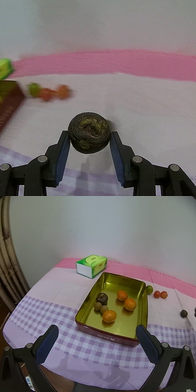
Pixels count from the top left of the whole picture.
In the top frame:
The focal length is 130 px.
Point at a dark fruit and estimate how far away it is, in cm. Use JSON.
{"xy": [89, 135], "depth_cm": 10.5}
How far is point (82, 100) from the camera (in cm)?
27.3
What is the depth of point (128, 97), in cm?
25.8
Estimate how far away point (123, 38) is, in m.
0.390
